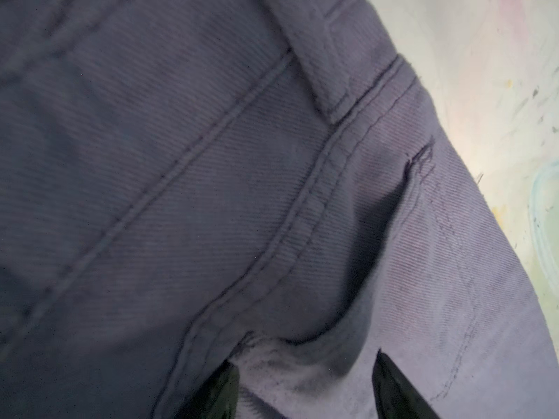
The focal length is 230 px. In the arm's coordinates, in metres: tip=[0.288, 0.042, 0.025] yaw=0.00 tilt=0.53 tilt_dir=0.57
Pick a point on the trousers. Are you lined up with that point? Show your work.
Trousers: pixel (232, 199)
Where the gripper would land: (307, 348)
Offset right in the image ≈ -0.025 m
Offset up in the image ≈ 0.058 m
Image right, in the arm's axes = (cos(yaw), sin(yaw)) = (cos(0.00), sin(0.00)) = (1.000, 0.000)
Image up, in the arm's axes = (-sin(yaw), cos(yaw)) = (0.000, 1.000)
Move = offset right × image right + offset up × image up = -0.025 × (1.000, 0.000) + 0.058 × (0.000, 1.000) = (-0.025, 0.058) m
Target = tip + move = (0.288, 0.042) + (-0.025, 0.058) = (0.263, 0.100) m
Distance to move = √((-0.025)² + 0.058²) = 0.063 m
Lined up (within 0.02 m)? 0.063 ≥ 0.02, so no
